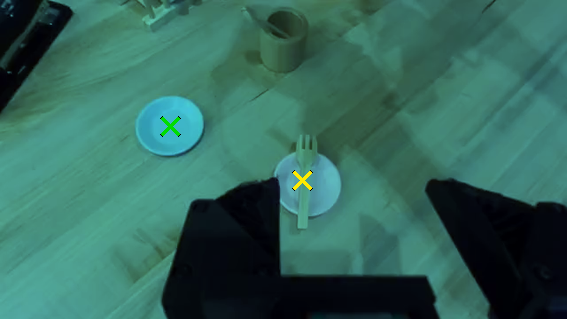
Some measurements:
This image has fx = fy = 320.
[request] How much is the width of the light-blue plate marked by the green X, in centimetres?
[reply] 8.0 centimeters.
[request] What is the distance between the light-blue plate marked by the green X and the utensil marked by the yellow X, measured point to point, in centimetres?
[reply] 17.3 centimeters.
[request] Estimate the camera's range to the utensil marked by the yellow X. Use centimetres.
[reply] 37.6 centimeters.
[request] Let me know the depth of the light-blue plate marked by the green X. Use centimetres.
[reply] 39.3 centimeters.
